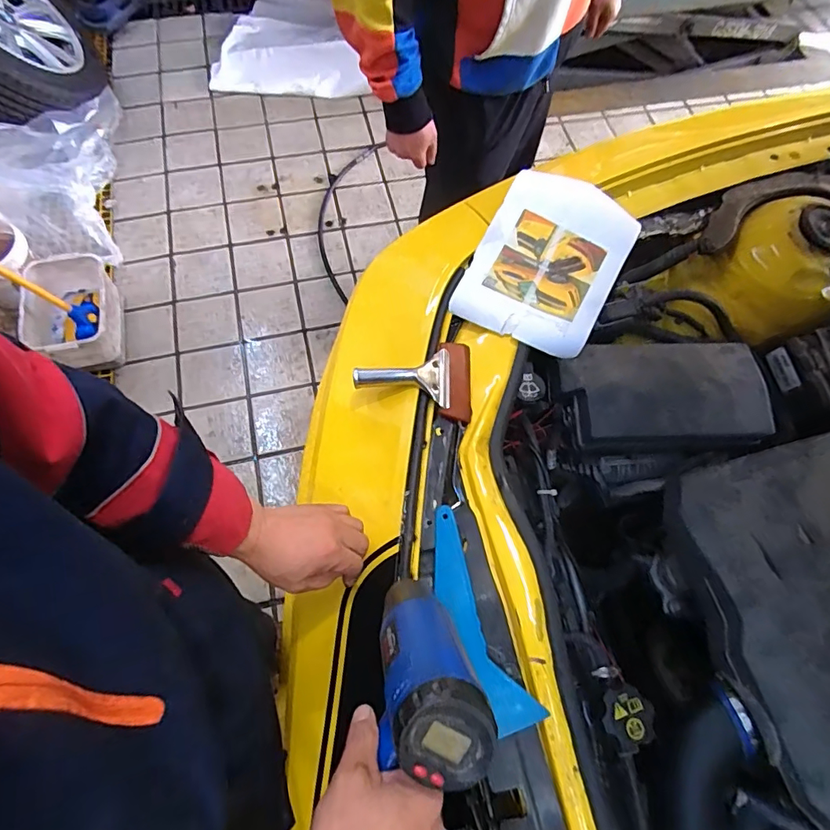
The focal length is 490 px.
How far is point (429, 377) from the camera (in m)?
0.678
